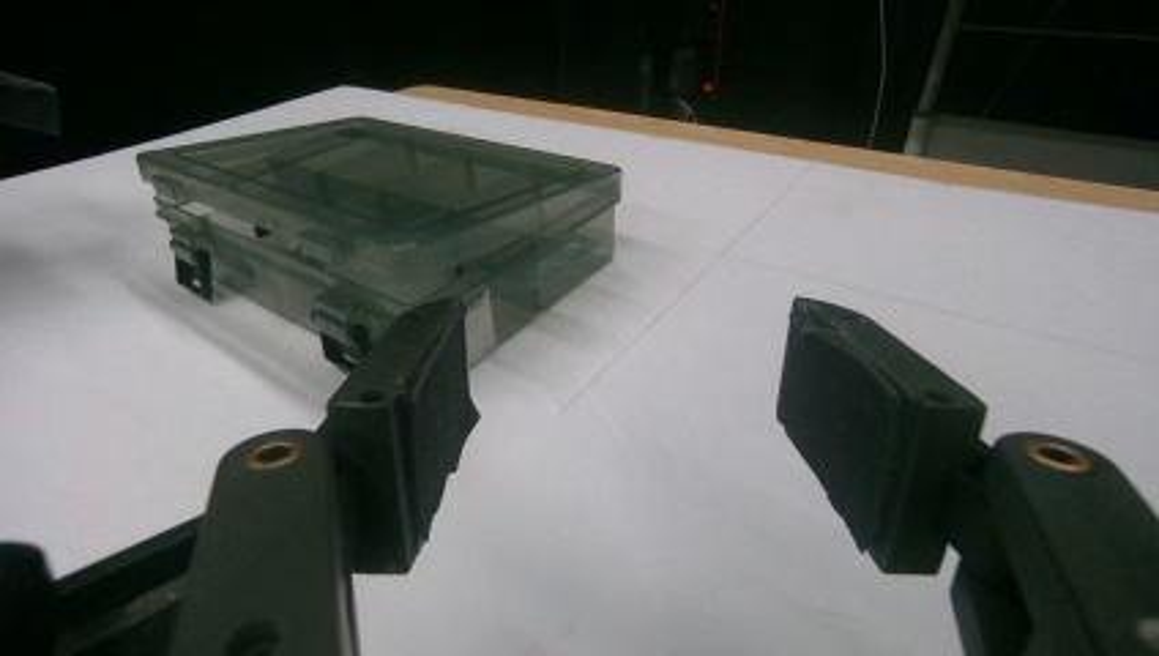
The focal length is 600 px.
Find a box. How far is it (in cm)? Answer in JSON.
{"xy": [351, 220], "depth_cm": 21.4}
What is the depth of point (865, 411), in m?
0.079
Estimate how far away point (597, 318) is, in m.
0.261
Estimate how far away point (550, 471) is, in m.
0.190
